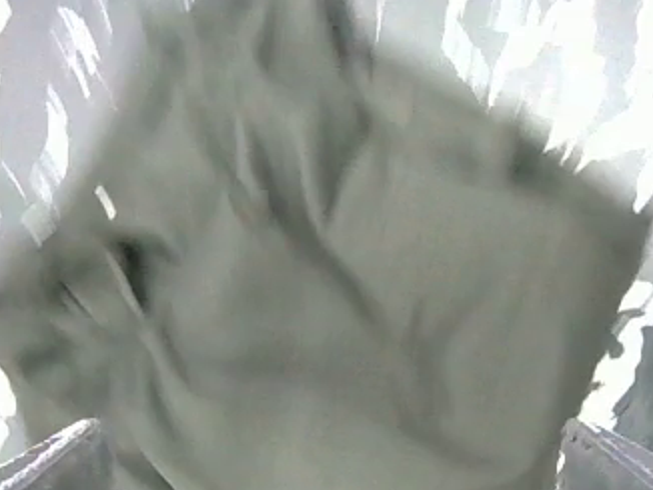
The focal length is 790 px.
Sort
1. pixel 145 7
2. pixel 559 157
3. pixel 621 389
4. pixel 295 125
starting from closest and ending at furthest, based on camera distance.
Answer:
pixel 621 389, pixel 559 157, pixel 295 125, pixel 145 7

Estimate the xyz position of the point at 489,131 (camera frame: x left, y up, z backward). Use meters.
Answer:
(-0.072, 0.050, -0.354)

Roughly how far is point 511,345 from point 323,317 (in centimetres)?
8.3

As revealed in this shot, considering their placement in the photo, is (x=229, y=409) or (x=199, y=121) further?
(x=199, y=121)

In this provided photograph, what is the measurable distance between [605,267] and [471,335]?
0.06 m

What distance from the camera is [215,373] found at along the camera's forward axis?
351 mm

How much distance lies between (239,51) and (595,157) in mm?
173

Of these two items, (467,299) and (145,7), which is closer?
(467,299)

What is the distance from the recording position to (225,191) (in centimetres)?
37.2

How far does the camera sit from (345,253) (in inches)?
13.91

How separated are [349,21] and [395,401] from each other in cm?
17.8

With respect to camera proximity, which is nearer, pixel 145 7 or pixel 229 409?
pixel 229 409

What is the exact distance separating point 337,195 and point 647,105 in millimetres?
140

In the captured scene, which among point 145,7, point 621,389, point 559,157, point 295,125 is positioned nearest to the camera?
point 621,389

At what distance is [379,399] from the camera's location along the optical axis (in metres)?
0.33

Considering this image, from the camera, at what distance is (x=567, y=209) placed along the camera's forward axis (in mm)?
339

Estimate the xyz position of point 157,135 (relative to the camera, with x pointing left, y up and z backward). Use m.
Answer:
(0.081, 0.052, -0.386)

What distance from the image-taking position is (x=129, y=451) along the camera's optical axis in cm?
35.0

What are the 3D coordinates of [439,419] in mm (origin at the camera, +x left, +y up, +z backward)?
(-48, -74, -327)

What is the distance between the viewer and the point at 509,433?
1.051ft

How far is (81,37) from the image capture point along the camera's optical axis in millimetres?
407

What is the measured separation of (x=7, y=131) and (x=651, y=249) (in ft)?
1.02

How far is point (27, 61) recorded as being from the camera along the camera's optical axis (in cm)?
41.0
